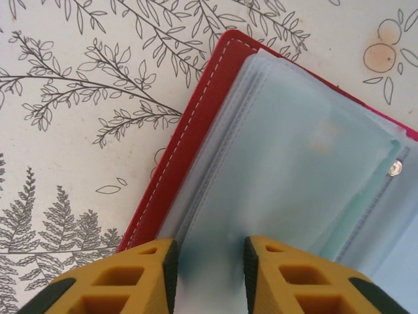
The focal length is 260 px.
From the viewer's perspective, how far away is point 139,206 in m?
0.100

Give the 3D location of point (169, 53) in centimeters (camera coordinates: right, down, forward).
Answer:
(-1.5, -3.8, 9.5)

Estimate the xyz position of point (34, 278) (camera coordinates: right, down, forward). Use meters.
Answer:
(-0.072, 0.050, 0.104)

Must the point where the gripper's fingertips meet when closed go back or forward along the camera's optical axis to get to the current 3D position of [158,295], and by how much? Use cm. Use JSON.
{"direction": "back", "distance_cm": 2.8}

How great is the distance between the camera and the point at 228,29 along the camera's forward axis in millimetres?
95

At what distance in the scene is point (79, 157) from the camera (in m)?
0.099

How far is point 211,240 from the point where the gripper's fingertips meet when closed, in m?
0.004

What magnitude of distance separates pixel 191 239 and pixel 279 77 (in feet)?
0.212

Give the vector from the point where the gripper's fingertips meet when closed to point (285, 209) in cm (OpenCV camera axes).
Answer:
(2.8, -1.5, 0.1)

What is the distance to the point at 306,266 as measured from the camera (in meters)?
0.071

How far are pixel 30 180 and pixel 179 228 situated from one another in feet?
0.199

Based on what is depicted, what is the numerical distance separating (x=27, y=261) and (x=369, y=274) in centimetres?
14.4

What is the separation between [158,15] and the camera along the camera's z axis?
0.093 m

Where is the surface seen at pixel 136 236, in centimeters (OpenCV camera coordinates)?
(-2.9, 3.1, 10.2)

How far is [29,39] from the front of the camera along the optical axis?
0.302 feet

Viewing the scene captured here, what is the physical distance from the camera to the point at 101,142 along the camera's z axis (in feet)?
0.322

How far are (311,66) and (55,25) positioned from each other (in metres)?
0.096

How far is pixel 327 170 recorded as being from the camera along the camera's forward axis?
0.094 metres

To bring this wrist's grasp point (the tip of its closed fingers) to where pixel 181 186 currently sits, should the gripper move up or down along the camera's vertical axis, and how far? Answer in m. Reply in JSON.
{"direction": "up", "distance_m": 0.023}

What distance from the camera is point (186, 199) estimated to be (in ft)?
0.313

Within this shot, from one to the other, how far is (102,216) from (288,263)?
0.072 m

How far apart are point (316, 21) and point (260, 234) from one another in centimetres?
8.3
